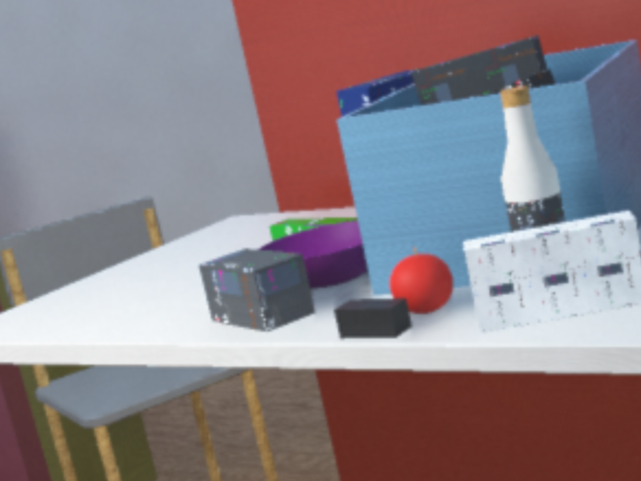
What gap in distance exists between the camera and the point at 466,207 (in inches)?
54.65

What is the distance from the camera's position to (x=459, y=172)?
1.380 meters

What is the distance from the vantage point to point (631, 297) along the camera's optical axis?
3.944 ft

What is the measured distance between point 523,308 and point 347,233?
1.601 ft

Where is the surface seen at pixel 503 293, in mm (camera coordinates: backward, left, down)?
(-1213, -188, 54)

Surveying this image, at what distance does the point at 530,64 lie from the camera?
1.548 metres

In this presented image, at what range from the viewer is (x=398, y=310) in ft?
4.200

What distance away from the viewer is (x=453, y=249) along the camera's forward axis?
1.409 meters

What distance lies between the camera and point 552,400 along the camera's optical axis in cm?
212.5

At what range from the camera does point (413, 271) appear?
1.310m

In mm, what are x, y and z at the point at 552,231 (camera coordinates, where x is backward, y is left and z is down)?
(-1201, -235, -9)
